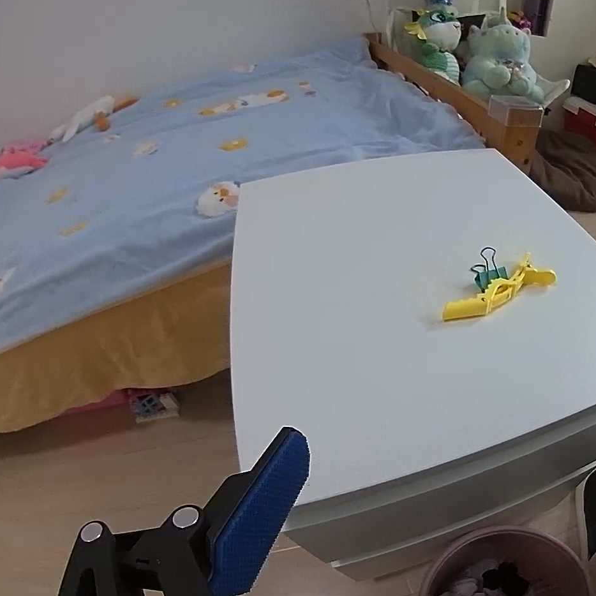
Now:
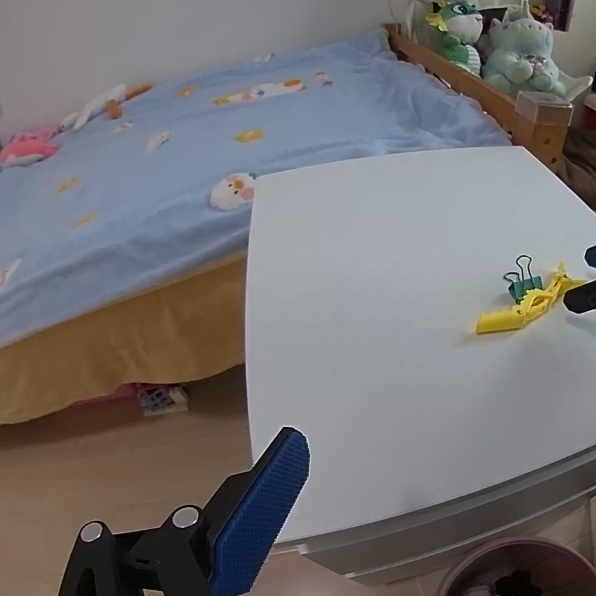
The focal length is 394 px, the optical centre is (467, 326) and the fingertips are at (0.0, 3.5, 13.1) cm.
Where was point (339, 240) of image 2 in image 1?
[317, 241]
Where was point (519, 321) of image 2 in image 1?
[484, 308]
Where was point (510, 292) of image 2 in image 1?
[476, 282]
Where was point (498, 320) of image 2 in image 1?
[463, 308]
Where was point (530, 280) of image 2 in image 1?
[495, 271]
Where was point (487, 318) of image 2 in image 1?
[453, 306]
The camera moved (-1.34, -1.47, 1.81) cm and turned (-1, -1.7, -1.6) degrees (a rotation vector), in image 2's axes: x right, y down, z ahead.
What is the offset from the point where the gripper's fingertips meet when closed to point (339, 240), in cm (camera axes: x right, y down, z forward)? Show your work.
In image 1: (317, 241)
Lens distortion: too large to triangulate
Estimated depth ≈ 31.8 cm
Right of the camera ≈ -11.0 cm
Down from the camera ≈ -7.3 cm
From the fingertips = (right, down, depth) − fingertips = (-11.0, -7.3, 31.8) − (0.0, 3.5, 13.1) = (-11.0, -10.8, 18.7) cm
If I closed now, would that point be between the fingertips? no
